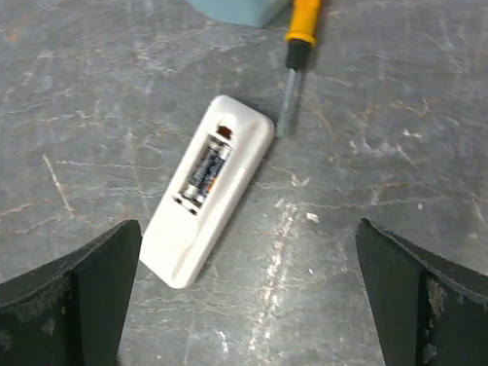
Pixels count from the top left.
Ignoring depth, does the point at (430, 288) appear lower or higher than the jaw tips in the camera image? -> Lower.
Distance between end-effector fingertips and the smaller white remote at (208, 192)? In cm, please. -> 10.2 centimetres.
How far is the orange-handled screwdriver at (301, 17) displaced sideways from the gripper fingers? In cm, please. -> 3.4 centimetres to the right.
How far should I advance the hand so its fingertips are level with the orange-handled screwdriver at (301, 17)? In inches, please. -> 5.7 inches.
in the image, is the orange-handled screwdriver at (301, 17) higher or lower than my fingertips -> Higher.
